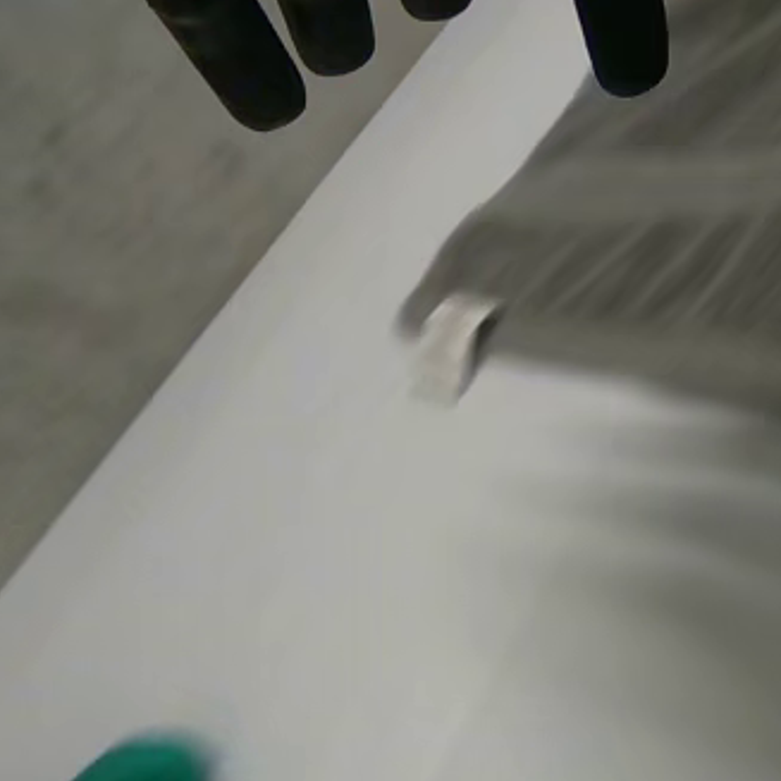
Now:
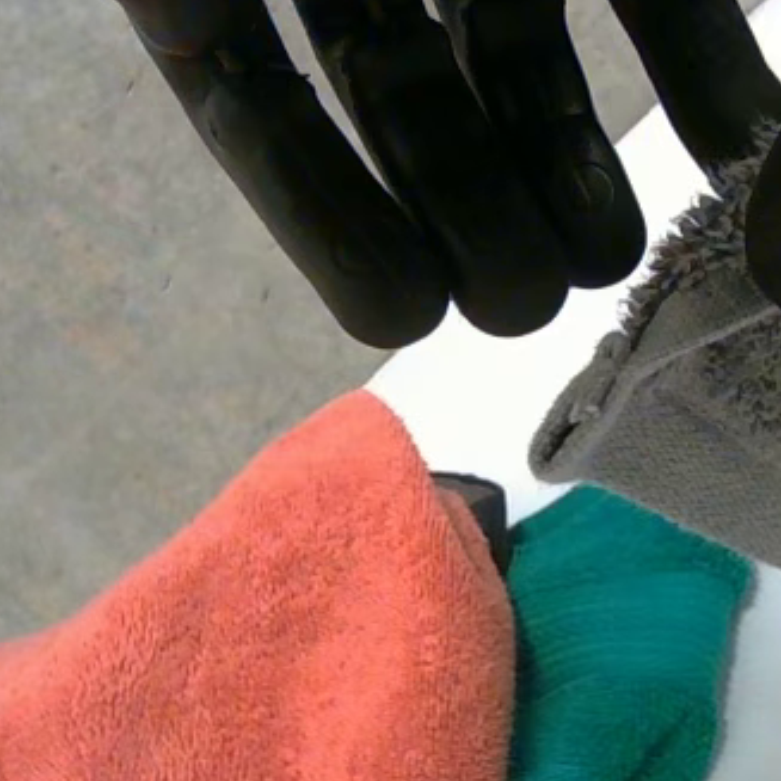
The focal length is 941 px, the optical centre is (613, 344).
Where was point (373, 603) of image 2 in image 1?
out of view
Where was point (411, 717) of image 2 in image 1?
out of view
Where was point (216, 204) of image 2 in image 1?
out of view
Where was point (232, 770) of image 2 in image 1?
out of view
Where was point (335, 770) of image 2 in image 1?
out of view
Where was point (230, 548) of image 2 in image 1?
out of view
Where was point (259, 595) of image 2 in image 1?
out of view
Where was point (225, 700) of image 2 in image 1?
out of view
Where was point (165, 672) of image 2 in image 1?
out of view
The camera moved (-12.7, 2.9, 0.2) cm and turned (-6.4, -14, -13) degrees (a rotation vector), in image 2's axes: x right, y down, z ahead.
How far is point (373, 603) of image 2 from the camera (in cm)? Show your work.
Same point in image 1: out of view, so can't triangulate
Estimated depth ≈ 27.4 cm
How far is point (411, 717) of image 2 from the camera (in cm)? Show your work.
Same point in image 1: out of view, so can't triangulate
Estimated depth ≈ 25.6 cm
